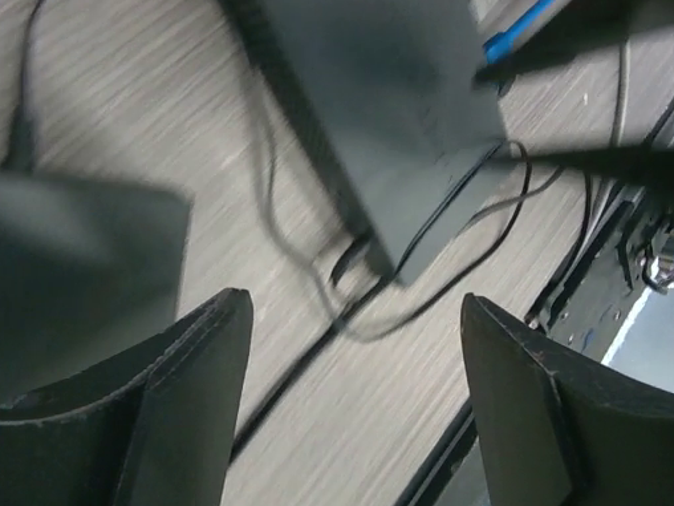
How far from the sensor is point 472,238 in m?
0.316

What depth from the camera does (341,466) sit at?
0.287 metres

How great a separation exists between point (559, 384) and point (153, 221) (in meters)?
0.119

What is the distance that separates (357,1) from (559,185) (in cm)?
23.5

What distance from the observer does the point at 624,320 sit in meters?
0.496

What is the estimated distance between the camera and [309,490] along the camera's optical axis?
0.276m

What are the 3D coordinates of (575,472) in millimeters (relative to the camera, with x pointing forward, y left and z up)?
(70, -33, -30)

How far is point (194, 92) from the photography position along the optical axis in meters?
0.189

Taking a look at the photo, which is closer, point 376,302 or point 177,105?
point 177,105

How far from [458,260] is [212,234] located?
0.160m

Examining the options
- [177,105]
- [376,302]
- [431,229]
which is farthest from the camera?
[376,302]

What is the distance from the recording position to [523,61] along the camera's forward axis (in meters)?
0.192

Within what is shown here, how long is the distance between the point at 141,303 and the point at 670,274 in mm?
529

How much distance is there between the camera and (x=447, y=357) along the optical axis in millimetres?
328

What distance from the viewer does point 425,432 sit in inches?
13.01

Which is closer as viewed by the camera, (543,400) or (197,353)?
(543,400)

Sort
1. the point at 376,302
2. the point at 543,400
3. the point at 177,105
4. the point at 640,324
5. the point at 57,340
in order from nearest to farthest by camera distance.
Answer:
the point at 543,400 → the point at 57,340 → the point at 177,105 → the point at 376,302 → the point at 640,324

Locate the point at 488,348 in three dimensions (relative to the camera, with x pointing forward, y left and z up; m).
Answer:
(0.115, -0.034, -0.021)

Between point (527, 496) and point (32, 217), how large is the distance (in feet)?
0.424

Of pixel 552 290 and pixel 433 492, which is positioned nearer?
pixel 433 492

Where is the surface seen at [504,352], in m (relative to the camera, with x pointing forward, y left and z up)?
(0.102, -0.033, -0.020)

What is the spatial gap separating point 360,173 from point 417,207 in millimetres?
40

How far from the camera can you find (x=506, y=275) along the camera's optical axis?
1.148 feet
